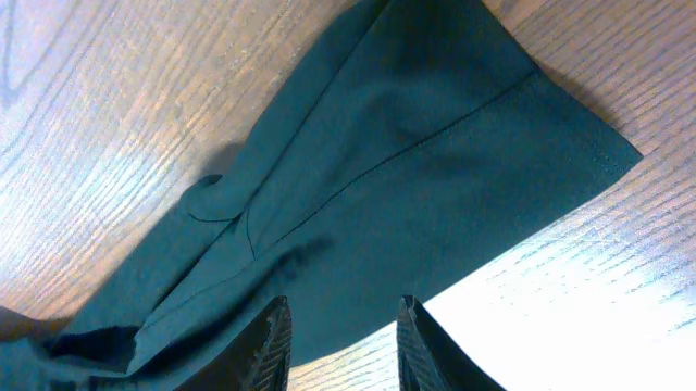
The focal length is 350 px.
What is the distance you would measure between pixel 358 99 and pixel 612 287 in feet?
0.498

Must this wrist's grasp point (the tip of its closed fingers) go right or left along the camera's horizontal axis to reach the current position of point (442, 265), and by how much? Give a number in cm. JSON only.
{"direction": "right", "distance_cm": 5.3}

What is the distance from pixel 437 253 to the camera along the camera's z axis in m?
0.189

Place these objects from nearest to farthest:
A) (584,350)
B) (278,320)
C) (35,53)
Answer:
1. (278,320)
2. (584,350)
3. (35,53)

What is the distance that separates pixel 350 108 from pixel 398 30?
4.4 cm

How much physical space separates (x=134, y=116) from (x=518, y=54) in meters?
0.260

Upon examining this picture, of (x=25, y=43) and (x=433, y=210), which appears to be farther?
(x=25, y=43)

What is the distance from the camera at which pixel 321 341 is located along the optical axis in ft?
0.756

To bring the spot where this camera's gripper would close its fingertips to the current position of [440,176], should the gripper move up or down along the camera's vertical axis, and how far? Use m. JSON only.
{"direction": "up", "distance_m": 0.044}

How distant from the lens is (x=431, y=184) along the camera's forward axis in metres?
0.182

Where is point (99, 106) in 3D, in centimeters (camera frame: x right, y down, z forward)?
(-19.5, -6.9, 27.8)

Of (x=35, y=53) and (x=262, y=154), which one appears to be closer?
(x=262, y=154)

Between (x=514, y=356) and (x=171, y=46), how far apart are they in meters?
0.286

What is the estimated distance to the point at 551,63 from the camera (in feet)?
0.509

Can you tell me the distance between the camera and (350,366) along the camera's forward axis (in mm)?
234

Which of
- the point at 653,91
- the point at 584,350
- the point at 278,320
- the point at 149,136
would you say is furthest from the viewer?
the point at 149,136

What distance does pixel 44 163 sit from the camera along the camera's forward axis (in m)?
0.325

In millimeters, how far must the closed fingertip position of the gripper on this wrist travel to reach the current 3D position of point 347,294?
122

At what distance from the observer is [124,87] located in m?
0.263

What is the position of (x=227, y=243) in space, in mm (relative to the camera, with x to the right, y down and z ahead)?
(-80, 34, 241)

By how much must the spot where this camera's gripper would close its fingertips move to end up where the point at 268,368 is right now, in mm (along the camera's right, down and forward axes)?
(-15, 0, -24)

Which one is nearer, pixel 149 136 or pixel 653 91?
pixel 653 91

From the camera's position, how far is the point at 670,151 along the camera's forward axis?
145 millimetres

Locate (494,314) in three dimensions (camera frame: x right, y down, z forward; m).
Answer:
(0.080, 0.065, 0.189)

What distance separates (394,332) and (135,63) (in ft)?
0.849

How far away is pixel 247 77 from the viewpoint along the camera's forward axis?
0.219 m

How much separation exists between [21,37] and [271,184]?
0.276 metres
